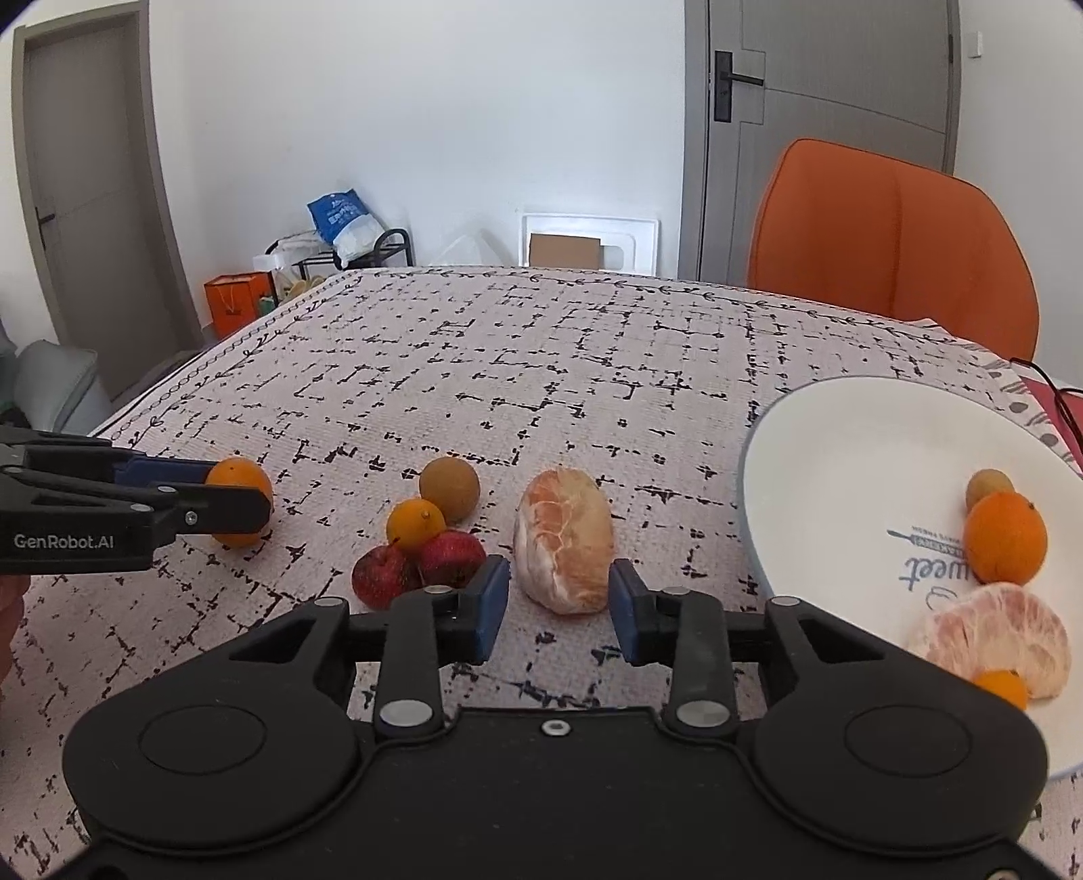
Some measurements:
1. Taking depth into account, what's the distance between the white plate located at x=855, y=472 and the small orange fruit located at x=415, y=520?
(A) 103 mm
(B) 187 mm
(B)
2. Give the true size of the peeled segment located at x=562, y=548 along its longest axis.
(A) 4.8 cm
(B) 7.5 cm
(A)
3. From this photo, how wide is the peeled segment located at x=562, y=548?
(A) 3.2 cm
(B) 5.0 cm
(A)
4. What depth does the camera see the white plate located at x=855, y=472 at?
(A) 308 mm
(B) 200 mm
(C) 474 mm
(B)
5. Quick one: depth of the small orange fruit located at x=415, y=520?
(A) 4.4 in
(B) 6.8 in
(B)
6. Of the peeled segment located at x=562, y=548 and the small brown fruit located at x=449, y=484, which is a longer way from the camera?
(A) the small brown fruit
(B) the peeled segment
(A)
